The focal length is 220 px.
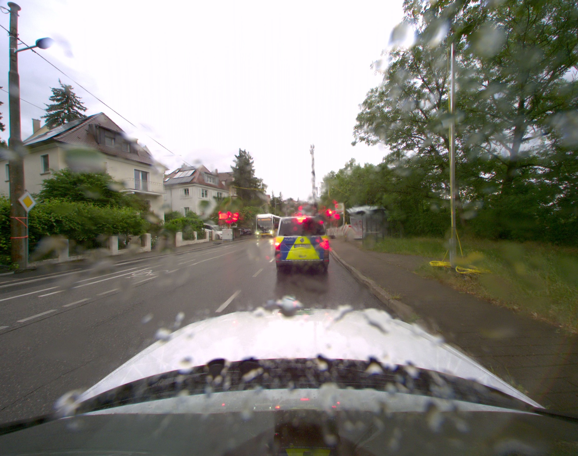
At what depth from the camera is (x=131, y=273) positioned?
7419 mm

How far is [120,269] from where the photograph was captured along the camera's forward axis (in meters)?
8.03

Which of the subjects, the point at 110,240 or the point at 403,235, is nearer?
the point at 110,240

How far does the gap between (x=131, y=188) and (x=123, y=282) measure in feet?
63.6

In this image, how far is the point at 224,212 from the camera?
93.1ft

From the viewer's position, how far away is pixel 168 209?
1312 inches

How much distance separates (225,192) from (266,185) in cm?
2417

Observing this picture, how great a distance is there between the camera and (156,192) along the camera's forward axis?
74.8 feet

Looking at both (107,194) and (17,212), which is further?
(107,194)

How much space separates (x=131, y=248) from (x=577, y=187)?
69.5 ft

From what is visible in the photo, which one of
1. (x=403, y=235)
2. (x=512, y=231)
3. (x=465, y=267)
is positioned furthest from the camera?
(x=403, y=235)

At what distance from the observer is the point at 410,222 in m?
17.4

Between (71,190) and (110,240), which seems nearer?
(110,240)

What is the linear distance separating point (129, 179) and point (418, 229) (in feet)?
86.9

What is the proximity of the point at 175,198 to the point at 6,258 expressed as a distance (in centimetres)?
3000

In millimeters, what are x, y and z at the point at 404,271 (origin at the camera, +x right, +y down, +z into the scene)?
(3340, 1318, 6479)

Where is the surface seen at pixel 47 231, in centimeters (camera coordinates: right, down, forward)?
(-1019, 19, 897)

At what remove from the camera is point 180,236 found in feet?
58.1

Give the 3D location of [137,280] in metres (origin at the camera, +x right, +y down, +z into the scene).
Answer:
(-4.64, 1.58, 6.46)

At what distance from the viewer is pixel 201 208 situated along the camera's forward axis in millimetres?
35537

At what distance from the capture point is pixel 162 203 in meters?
24.3

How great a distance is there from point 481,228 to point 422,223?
198 inches

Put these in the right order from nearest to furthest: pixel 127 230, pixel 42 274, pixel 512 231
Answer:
pixel 42 274
pixel 512 231
pixel 127 230
